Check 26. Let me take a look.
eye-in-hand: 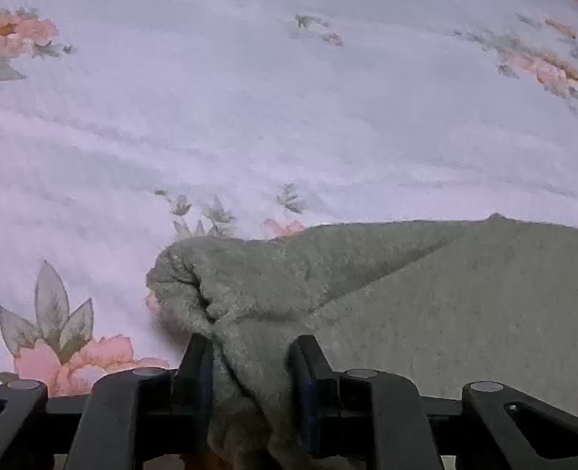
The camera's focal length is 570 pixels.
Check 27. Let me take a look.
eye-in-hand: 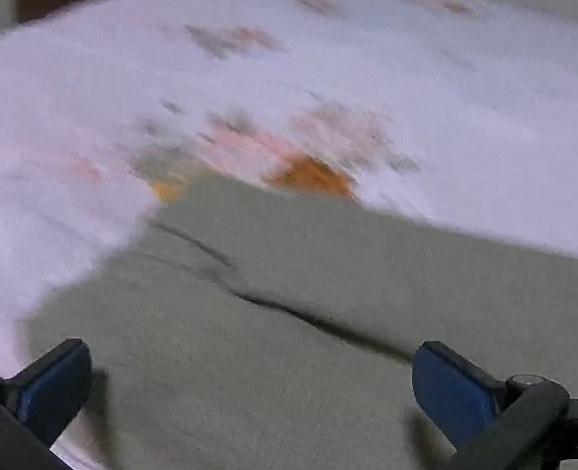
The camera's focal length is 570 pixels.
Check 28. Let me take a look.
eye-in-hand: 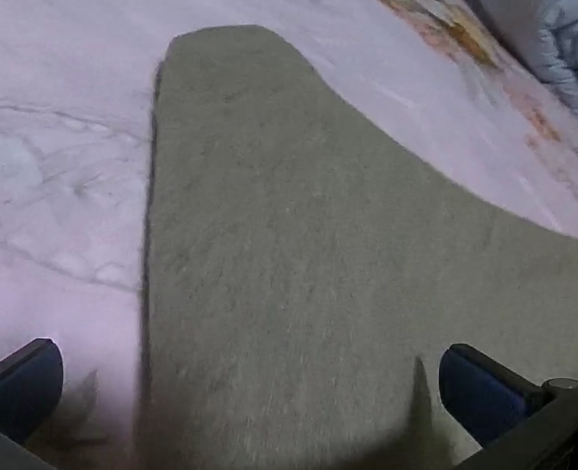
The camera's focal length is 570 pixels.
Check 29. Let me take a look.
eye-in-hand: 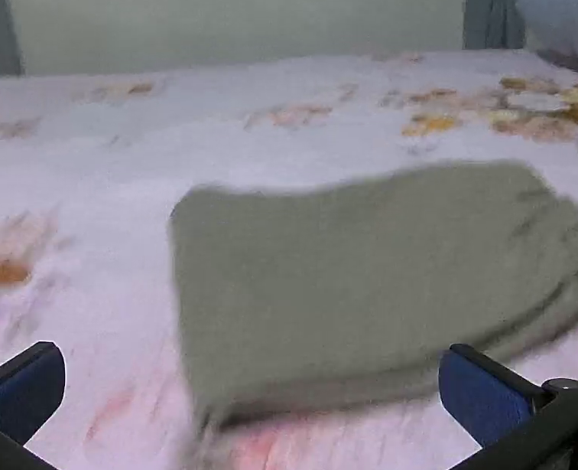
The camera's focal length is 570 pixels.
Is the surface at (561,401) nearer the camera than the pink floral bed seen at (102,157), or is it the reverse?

the surface at (561,401)

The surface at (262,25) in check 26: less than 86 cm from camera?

yes

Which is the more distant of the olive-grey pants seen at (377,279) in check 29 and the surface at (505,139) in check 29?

the surface at (505,139) in check 29

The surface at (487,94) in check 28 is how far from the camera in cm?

about 59.6 cm

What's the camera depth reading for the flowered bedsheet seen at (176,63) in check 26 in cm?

about 36.8 cm

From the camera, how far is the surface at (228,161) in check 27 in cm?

about 38.4 cm

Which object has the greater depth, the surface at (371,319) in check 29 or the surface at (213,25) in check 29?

the surface at (213,25) in check 29

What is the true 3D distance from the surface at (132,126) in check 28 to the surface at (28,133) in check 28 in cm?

about 4.3 cm

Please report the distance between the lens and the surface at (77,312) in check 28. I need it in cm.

about 14.4 cm

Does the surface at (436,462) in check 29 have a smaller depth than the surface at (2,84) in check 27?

yes

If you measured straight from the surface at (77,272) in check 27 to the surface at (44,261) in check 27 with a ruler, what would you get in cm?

about 2.0 cm

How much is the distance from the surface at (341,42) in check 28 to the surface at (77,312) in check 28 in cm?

about 32.8 cm

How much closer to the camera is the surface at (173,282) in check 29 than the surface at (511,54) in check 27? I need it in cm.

27.1 cm

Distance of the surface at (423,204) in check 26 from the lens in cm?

about 32.2 cm

